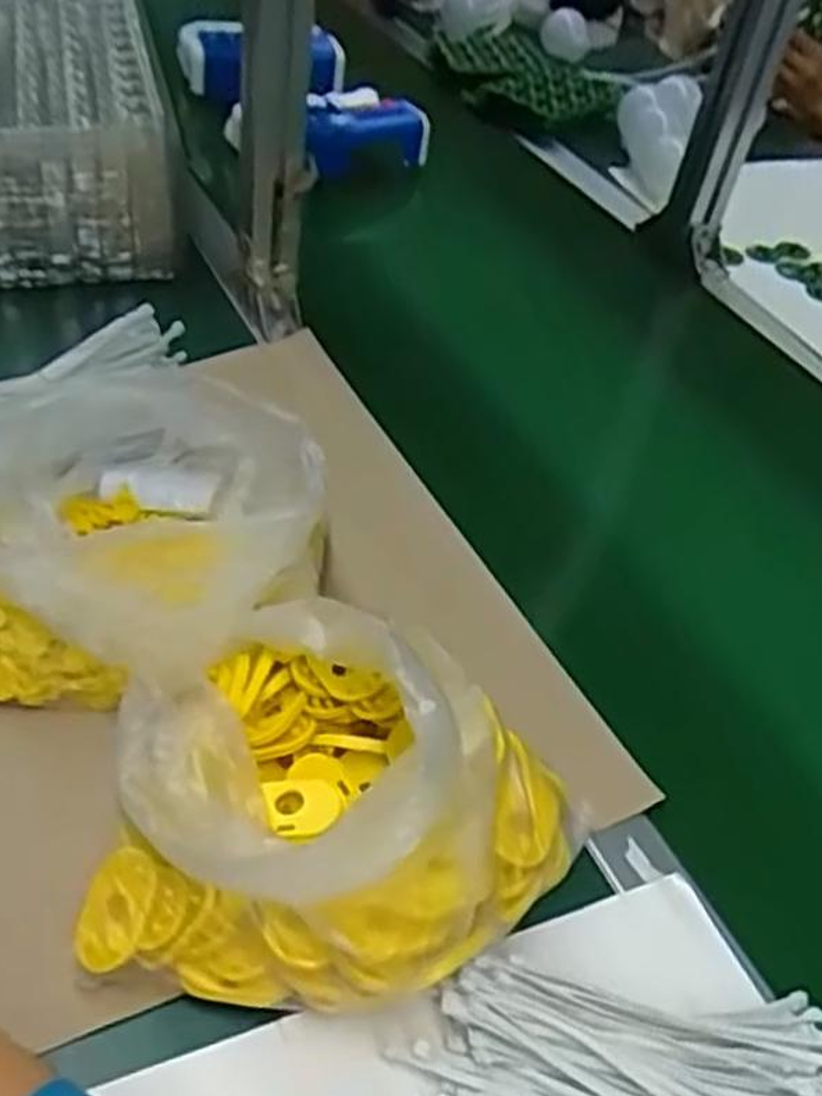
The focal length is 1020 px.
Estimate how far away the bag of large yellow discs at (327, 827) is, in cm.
46.9
